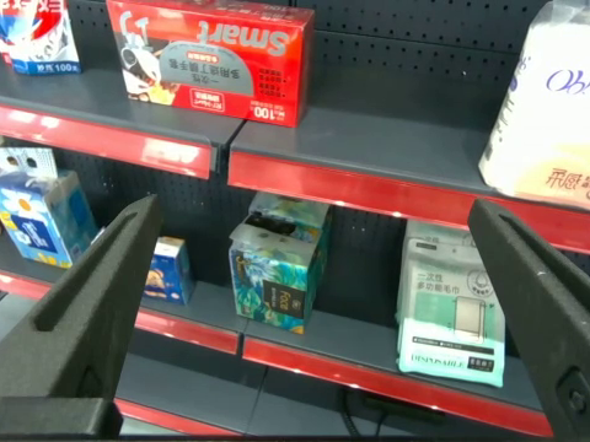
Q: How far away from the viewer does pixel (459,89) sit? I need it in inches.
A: Pixel (459,89) sits about 23.6 in away.
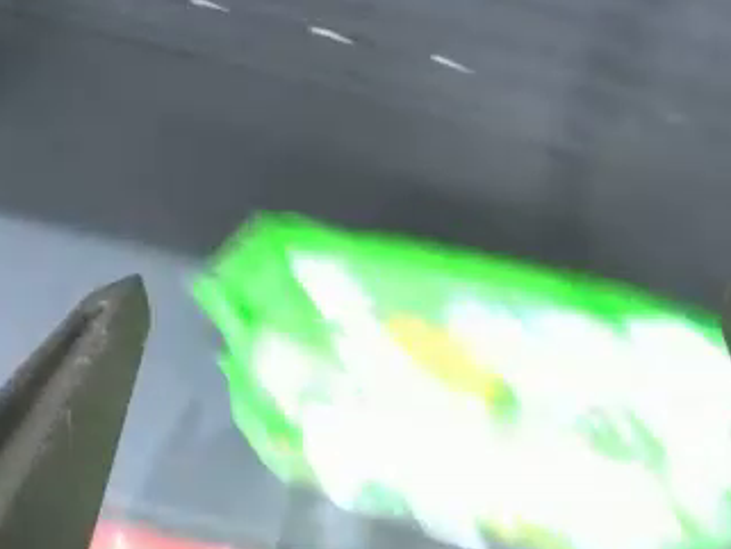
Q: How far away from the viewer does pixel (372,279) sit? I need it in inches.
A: Pixel (372,279) sits about 10.2 in away.
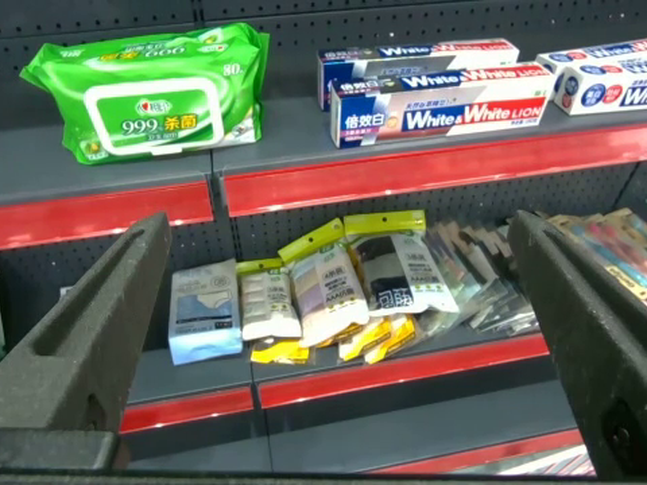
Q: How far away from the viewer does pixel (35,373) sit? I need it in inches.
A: Pixel (35,373) sits about 2.8 in away.
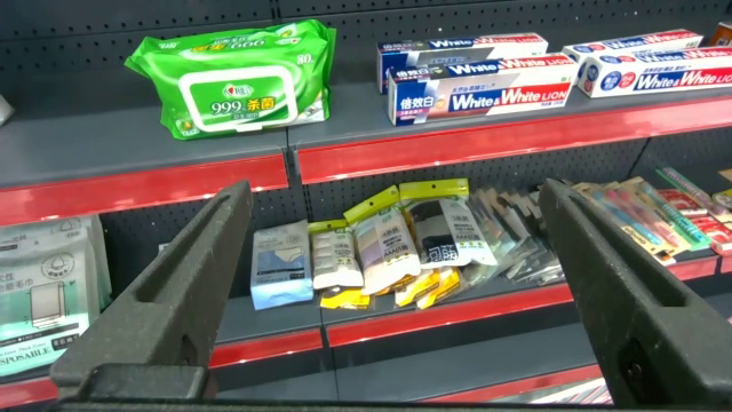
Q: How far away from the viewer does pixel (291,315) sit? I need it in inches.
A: Pixel (291,315) sits about 28.1 in away.
